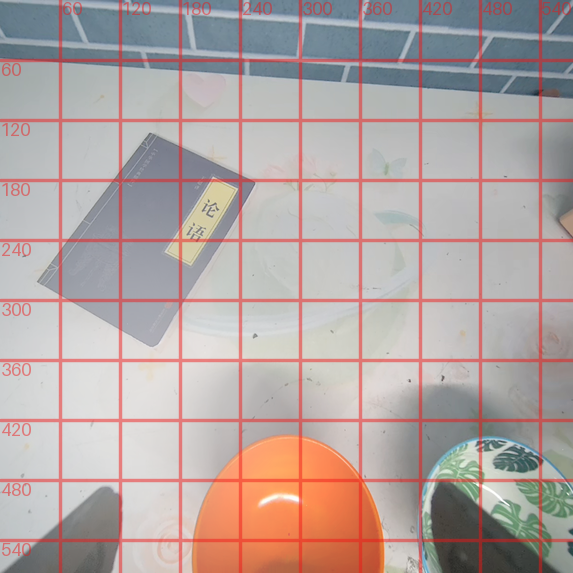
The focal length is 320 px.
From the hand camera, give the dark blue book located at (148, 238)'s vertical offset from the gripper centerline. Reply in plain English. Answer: 0.1 cm up in the wrist view.
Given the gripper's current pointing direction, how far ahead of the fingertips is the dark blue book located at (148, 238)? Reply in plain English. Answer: About 23.7 cm, forward only.
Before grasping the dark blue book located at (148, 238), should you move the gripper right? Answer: No
